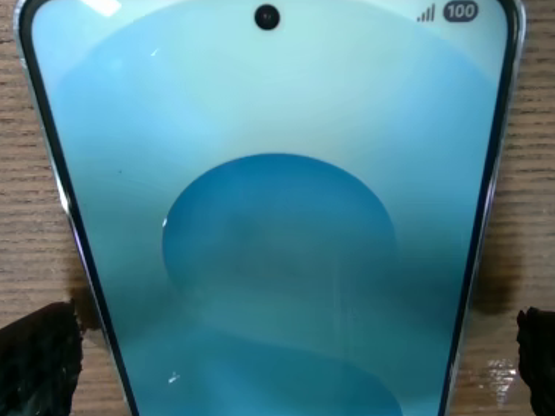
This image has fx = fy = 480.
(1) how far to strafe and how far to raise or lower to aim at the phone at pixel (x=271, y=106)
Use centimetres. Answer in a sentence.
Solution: The sideways and vertical offset from the gripper's axis to the phone at pixel (x=271, y=106) is 0.5 cm left and 4.7 cm up.
